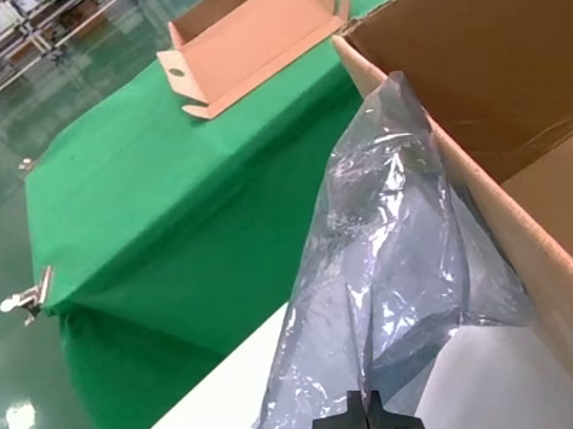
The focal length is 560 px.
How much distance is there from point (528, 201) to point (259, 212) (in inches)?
16.54

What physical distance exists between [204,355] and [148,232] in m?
0.198

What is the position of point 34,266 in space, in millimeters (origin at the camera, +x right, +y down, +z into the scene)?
(-340, 70, 794)

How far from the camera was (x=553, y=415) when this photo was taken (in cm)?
27.5

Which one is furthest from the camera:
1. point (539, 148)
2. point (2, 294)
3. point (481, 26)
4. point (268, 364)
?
point (2, 294)

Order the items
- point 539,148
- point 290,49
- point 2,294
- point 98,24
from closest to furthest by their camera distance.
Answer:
point 539,148
point 290,49
point 2,294
point 98,24

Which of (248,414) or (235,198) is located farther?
(235,198)

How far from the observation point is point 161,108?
0.958 metres

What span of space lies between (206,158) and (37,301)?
269mm

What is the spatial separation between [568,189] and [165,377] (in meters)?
0.598

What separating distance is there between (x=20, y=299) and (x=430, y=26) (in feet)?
2.066

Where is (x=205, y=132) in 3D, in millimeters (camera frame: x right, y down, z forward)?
(-111, -114, 788)

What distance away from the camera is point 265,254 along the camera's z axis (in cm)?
75.1

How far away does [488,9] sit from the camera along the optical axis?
30.8cm

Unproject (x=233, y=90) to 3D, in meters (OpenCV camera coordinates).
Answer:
(-0.076, -0.183, 0.830)

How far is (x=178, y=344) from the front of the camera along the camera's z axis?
0.761 metres

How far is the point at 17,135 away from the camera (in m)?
5.193

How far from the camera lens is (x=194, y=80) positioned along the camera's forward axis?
888 mm

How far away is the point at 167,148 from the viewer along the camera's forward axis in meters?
0.827

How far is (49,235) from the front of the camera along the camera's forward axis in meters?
0.843

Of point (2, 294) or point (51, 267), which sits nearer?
point (51, 267)

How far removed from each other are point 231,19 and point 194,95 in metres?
0.189

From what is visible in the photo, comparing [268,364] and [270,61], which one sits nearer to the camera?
[268,364]
